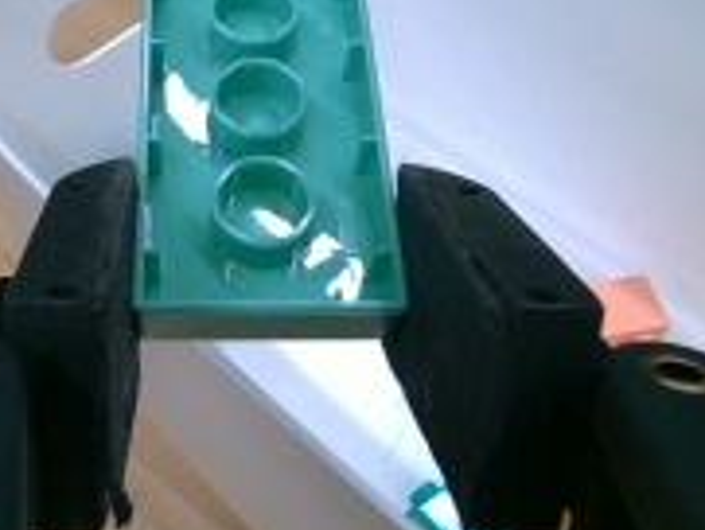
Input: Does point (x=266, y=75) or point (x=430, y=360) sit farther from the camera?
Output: point (x=266, y=75)
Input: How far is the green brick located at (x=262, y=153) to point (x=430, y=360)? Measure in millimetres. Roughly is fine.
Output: 36
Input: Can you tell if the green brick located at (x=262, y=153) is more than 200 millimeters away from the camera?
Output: No
